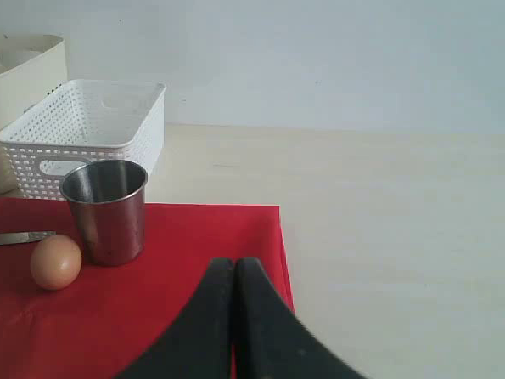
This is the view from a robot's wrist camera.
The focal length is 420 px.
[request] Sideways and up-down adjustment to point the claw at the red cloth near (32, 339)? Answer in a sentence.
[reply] The sideways and vertical offset from the gripper's axis to the red cloth near (32, 339) is 15.2 cm left and 16.5 cm down.
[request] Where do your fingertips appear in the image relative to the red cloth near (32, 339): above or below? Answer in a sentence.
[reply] The fingertips appear above the red cloth near (32, 339) in the image.
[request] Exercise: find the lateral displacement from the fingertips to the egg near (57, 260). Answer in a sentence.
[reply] Centering the tool tip on the egg near (57, 260) calls for a sideways translation of 14.6 cm left.
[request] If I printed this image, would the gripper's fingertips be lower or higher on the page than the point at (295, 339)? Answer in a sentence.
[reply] In the image, the gripper's fingertips appear higher than the point at (295, 339).
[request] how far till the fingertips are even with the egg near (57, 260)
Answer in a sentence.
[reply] To be level with the egg near (57, 260), the gripper must still advance 21.1 cm.
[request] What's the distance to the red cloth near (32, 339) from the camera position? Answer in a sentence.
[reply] The red cloth near (32, 339) is at a depth of 32.8 cm.
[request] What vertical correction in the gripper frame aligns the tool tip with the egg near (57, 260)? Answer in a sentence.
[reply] In the gripper's own frame, the vertical correction needed to align with the egg near (57, 260) is 12.5 cm down.
